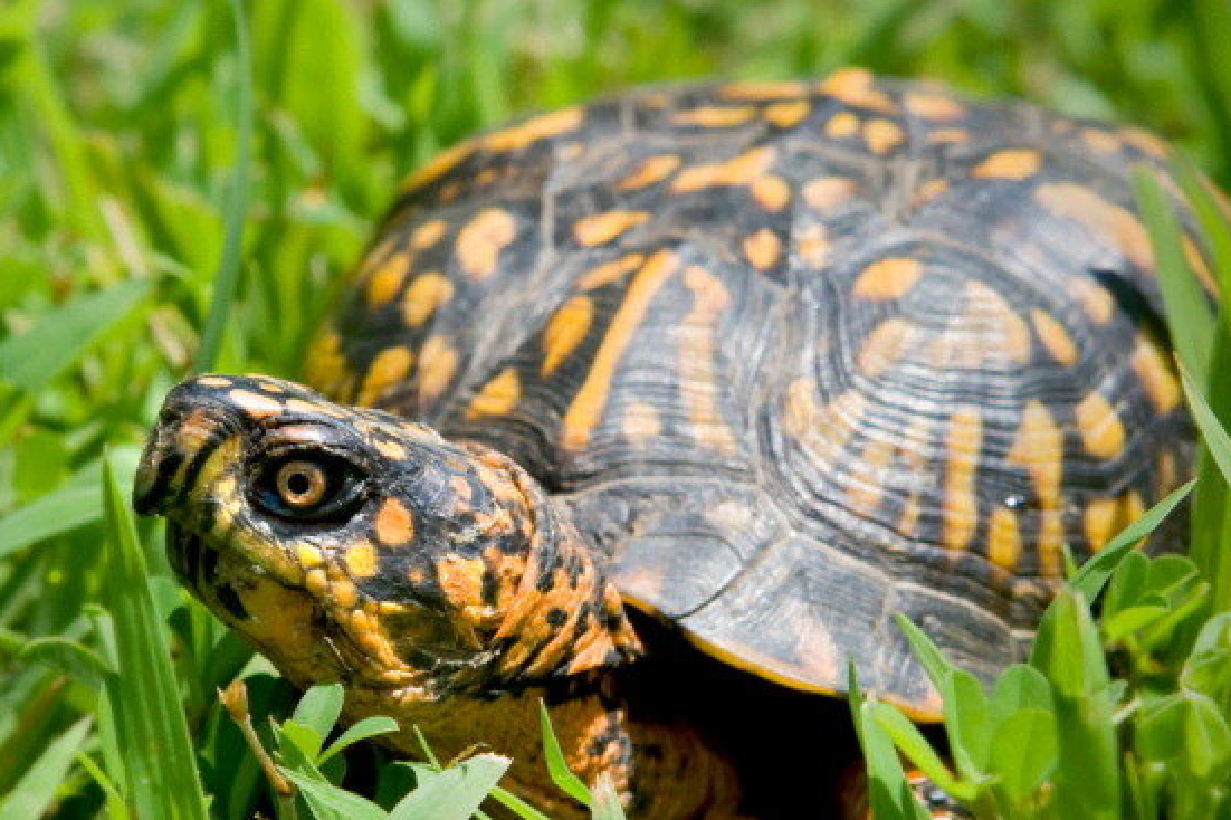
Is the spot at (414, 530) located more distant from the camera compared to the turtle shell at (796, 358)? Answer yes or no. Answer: no
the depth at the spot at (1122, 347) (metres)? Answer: 0.254 metres
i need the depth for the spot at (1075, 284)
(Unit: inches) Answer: 10.1 inches
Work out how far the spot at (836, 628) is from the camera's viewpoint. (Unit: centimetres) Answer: 22.0 centimetres
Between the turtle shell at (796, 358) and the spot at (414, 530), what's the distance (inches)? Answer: 2.8 inches
